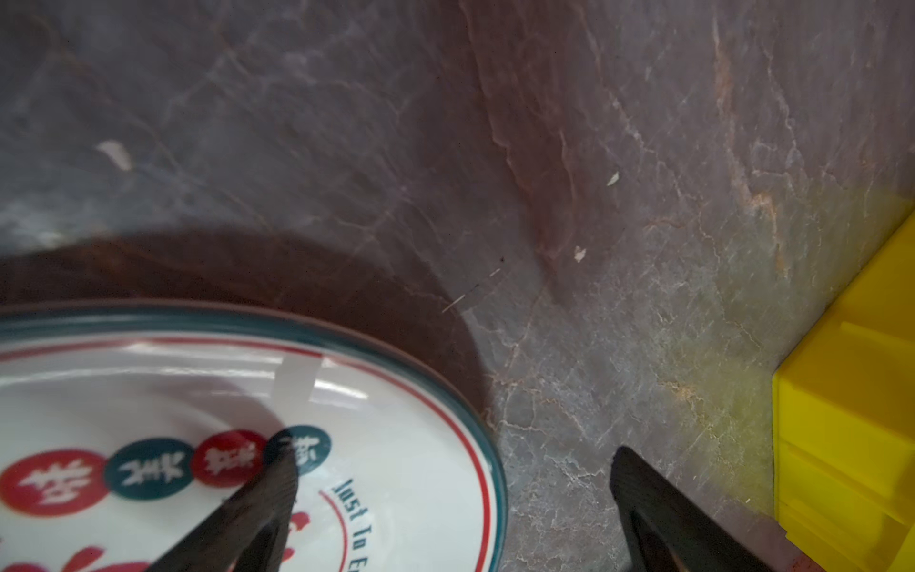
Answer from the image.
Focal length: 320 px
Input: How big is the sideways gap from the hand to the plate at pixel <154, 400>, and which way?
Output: Around 7.0 centimetres to the left.
